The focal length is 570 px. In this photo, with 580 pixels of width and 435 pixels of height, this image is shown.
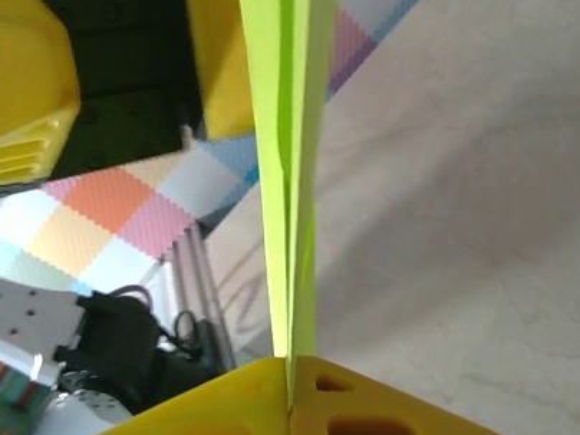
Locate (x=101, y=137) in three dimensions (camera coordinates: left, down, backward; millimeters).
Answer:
(61, -26, -179)

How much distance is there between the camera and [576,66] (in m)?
0.426

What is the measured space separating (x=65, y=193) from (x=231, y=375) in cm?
71.3

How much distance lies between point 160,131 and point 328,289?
33.4 centimetres

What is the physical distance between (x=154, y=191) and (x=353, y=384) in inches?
28.24

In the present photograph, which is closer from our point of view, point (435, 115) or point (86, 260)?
point (435, 115)

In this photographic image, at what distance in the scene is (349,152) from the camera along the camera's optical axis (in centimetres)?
60.1

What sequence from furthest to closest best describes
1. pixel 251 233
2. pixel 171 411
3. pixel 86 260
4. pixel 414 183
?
pixel 86 260, pixel 251 233, pixel 414 183, pixel 171 411

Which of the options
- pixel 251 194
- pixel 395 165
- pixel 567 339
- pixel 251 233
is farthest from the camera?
pixel 251 194

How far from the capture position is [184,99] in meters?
0.191

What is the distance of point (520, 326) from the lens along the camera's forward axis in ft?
1.140

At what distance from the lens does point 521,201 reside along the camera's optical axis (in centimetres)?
39.7

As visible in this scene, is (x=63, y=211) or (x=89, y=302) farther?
(x=63, y=211)

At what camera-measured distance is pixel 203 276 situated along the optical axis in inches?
27.23

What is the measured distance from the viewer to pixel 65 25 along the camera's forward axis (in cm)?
16.5

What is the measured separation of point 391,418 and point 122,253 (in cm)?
77.1

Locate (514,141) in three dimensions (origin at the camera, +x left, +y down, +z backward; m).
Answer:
(-0.173, -0.059, -0.433)

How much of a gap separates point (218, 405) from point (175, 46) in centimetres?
13.9

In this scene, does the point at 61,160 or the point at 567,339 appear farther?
the point at 567,339

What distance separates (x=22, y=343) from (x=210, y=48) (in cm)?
35.8

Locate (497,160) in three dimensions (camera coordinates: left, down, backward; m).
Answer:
(-0.160, -0.045, -0.436)

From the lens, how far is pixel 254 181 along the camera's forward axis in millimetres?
803

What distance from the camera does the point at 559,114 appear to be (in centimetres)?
41.4
